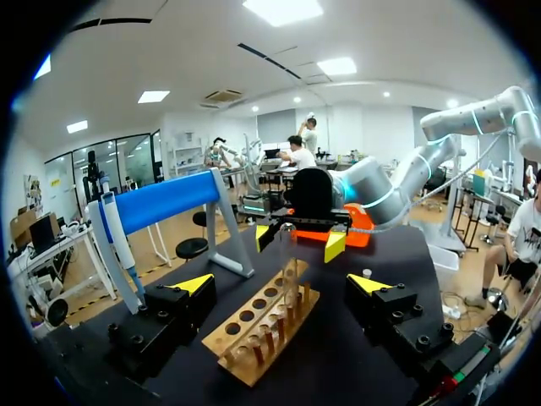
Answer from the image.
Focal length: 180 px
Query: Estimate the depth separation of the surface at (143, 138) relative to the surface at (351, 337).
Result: 12.5 feet.
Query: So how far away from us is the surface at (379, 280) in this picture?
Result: 1.2 feet.
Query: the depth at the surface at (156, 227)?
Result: 5.0 feet.
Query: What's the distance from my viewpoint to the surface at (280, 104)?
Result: 15.2 feet.
